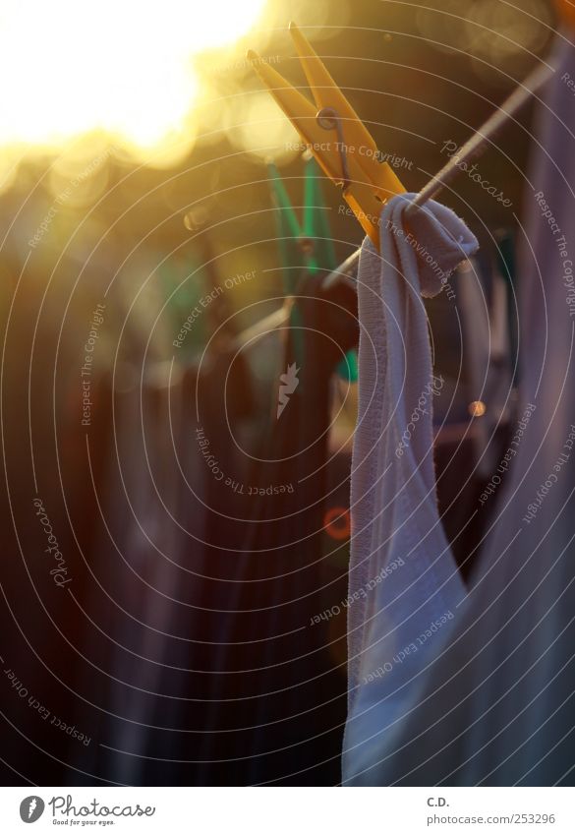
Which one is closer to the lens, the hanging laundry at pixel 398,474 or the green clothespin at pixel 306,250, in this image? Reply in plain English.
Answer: the hanging laundry
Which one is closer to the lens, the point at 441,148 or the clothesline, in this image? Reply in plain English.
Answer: the clothesline
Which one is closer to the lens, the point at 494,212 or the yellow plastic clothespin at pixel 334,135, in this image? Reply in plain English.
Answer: the yellow plastic clothespin at pixel 334,135
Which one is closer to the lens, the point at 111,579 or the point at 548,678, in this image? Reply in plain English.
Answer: the point at 548,678
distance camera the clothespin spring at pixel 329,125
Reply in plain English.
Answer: That's 0.332 m.
